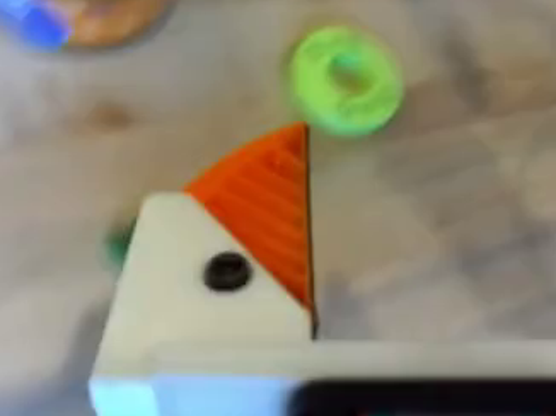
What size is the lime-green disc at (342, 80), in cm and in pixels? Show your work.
True span ≈ 9.0 cm
Opposite edges: (292, 55), (397, 108)
Span in the image = √((397 − 292)² + (108 − 55)²) = 118 px
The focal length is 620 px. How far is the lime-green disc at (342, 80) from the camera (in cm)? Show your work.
Distance from the camera = focal length × true span ÷ span in the image = 620 × 9.0 ÷ 118 = 47.3 cm
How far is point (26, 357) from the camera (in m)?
0.325
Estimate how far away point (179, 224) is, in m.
0.132
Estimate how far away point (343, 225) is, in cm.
43.1
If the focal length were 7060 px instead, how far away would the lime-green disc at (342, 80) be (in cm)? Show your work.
Distance from the camera = focal length × true span ÷ span in the image = 7060 × 9.0 ÷ 118 = 538.5 cm
